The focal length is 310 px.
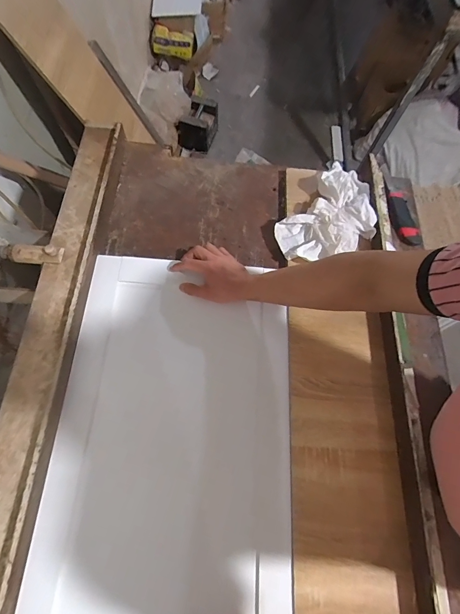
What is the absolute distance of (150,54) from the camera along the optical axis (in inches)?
74.91

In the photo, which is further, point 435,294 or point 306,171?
point 306,171

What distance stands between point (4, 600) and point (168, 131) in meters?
1.875

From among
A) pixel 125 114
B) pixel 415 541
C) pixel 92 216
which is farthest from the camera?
pixel 125 114

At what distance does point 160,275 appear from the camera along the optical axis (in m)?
0.627

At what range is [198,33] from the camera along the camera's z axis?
6.345 feet

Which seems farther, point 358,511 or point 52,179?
point 52,179

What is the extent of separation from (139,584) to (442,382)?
2.046 feet

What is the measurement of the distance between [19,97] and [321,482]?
137.0cm

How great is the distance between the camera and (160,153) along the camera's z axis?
2.518ft

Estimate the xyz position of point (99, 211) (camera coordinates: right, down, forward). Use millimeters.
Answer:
(-262, -191, 623)

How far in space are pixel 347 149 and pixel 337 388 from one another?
1745mm

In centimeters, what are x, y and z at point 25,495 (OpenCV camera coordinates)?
(-29.8, 27.4, 45.3)

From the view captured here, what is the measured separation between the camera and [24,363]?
0.537 metres

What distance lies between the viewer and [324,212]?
64.7 centimetres

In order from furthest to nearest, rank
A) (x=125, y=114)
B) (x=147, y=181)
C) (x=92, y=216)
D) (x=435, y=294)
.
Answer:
(x=125, y=114) > (x=147, y=181) > (x=92, y=216) > (x=435, y=294)

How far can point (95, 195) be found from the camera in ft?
2.162

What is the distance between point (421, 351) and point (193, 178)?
61.6cm

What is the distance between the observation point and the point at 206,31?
1948mm

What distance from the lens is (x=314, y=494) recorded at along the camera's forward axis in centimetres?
49.4

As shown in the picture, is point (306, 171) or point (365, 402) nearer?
point (365, 402)

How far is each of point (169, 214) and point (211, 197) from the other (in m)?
0.108

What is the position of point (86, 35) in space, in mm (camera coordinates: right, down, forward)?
(-547, -1036, 1190)
